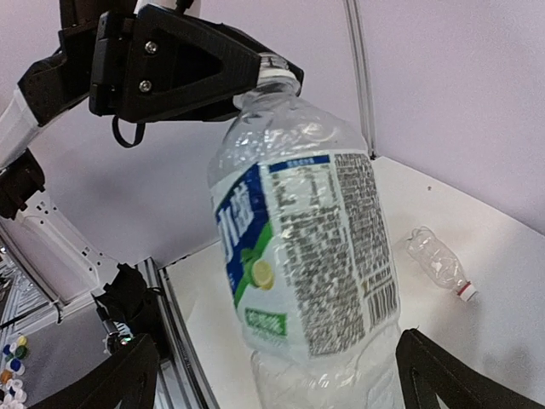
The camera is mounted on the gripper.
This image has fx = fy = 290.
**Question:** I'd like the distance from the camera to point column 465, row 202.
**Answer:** Roughly 59.5 cm.

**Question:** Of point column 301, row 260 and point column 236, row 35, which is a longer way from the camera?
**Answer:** Point column 236, row 35.

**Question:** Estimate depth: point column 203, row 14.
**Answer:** Roughly 51.1 cm.

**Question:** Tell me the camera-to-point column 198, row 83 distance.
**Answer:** Roughly 12.2 cm.

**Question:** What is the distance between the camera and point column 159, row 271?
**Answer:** Roughly 66.3 cm.

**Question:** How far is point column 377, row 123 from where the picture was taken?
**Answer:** Roughly 82.2 cm.

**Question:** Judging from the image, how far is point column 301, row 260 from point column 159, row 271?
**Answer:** Roughly 65.4 cm.

